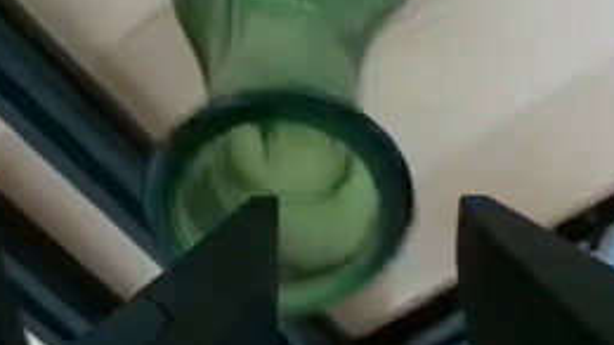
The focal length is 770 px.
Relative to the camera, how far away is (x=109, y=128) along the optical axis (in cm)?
24.5

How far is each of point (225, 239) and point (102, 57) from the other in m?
0.17

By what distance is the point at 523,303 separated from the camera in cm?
8.3

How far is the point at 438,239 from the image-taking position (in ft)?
0.95

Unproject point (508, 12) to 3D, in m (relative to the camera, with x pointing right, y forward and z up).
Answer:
(0.063, 0.237, 0.050)

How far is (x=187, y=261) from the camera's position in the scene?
0.271 feet

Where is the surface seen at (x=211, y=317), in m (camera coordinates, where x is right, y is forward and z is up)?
(-0.009, 0.070, -0.013)

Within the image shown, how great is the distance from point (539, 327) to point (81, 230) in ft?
0.76

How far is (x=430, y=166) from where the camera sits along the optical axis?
0.27 metres

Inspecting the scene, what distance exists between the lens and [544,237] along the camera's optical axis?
0.09m

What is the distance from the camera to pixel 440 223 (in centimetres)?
28.6

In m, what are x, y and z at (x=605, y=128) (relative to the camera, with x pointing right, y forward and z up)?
(0.102, 0.262, 0.015)

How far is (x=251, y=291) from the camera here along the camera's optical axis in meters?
0.08

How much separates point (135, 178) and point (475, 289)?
172 mm

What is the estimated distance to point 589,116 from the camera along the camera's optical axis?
0.26 metres

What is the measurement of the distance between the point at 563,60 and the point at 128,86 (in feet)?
0.47
